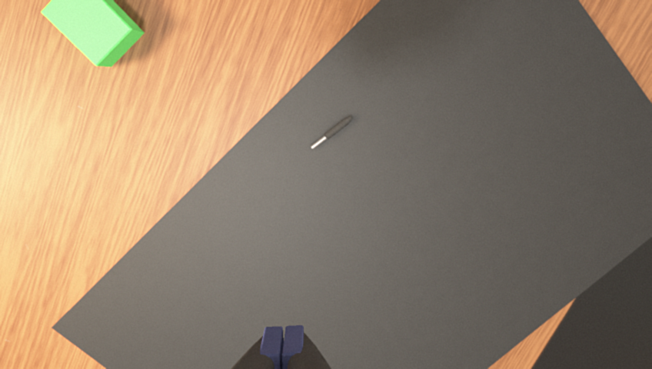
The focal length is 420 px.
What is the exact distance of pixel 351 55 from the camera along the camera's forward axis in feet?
1.272

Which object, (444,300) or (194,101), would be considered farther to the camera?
(444,300)

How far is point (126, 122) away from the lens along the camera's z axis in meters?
0.393

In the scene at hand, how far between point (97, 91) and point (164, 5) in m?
0.101

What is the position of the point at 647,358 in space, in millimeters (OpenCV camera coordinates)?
(1253, 680, 1622)

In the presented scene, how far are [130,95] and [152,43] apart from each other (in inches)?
2.08

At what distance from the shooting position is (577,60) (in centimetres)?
40.0

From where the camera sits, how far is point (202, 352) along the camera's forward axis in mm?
455

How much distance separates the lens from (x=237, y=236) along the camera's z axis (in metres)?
0.425

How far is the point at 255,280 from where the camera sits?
43.7 cm

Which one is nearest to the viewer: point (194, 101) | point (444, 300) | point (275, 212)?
point (194, 101)

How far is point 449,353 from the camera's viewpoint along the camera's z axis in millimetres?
473

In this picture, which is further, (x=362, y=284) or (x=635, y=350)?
(x=635, y=350)

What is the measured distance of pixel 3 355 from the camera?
44.5 centimetres

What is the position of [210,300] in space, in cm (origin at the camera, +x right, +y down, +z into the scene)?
(-12.3, 12.3, 44.0)

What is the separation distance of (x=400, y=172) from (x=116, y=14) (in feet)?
0.948

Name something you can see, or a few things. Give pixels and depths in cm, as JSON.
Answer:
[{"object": "plug", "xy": [333, 131], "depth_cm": 39.7}, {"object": "block", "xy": [94, 28], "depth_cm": 34.4}]

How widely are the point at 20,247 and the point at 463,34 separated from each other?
1.578 feet
